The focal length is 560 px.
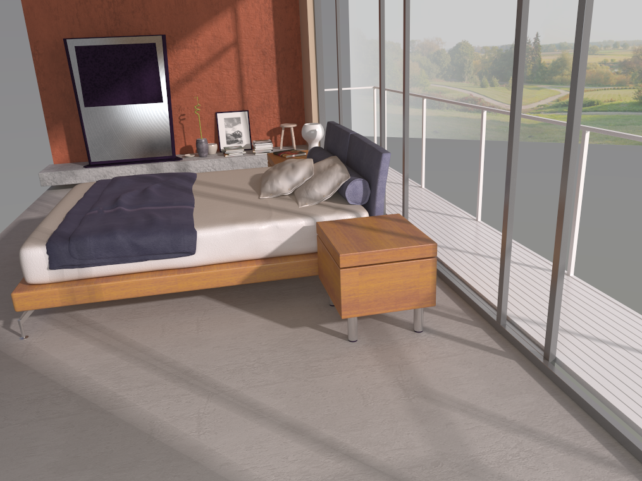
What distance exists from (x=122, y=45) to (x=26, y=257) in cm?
445

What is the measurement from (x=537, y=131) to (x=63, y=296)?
21.8 m

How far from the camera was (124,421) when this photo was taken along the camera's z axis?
2635 mm

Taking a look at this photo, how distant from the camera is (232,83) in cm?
777

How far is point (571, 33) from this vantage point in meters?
20.6

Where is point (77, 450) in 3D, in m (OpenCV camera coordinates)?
(-1.07, 0.92, 2.45)

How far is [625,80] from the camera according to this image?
66.4ft

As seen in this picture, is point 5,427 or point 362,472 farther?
point 5,427

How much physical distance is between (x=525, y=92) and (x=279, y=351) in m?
21.4

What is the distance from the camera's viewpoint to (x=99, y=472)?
2.32 m

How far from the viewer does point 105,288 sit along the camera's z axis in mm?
3474

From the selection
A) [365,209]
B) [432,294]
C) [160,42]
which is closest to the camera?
[432,294]

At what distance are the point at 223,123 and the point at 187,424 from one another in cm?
589

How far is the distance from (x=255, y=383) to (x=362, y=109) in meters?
23.4

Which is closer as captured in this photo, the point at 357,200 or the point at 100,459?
the point at 100,459

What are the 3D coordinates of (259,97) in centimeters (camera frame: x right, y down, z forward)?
(-87, -202, 790)

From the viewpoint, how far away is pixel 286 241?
369 cm

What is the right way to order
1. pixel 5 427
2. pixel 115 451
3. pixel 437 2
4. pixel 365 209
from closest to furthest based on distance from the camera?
pixel 115 451 < pixel 5 427 < pixel 365 209 < pixel 437 2

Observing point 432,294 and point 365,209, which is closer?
point 432,294

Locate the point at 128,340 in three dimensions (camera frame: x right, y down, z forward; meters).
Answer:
(-1.16, 0.61, 3.38)

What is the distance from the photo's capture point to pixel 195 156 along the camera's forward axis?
7710mm

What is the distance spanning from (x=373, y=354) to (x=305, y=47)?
550cm

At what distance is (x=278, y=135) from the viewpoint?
813 centimetres
